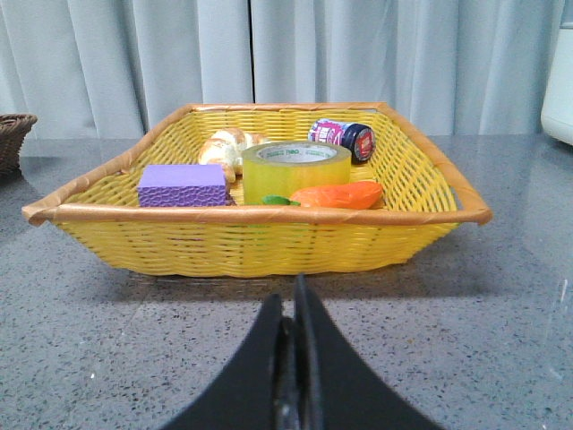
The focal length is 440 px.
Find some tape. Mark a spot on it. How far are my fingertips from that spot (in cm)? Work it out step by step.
Where the fingertips would meet: at (295, 325), depth: about 11.7 cm
Tape: at (295, 171), depth: about 39.6 cm
Forward = object depth - fingertip depth = 39.6 - 11.7 = 27.9 cm
Right of the fingertips: about 0.8 cm
Down from the fingertips: about -6.2 cm
Total distance = sqrt(forward^2 + right^2 + down^2) = sqrt(27.9^2 + 0.8^2 + (-6.2)^2) = 28.6 cm
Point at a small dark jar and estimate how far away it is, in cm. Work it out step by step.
Location: (345, 136)
Opposite edges: (315, 120), (373, 151)
Span in the image = sqrt((373 - 315)^2 + (151 - 120)^2) = 66 px
Real span: about 8.7 cm
Depth = focal length * real span / span in the image = 440 * 8.7 / 66 = 58.0 cm
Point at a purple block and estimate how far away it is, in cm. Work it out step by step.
Location: (183, 185)
Opposite edges: (139, 185), (226, 185)
Span in the image = 226 - 139 = 87 px
Real span: about 6.0 cm
Depth = focal length * real span / span in the image = 440 * 6.0 / 87 = 30.3 cm
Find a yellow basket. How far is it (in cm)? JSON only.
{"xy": [269, 236], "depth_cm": 28.0}
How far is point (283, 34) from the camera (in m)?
0.709
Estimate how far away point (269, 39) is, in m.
0.709
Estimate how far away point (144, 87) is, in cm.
75.4
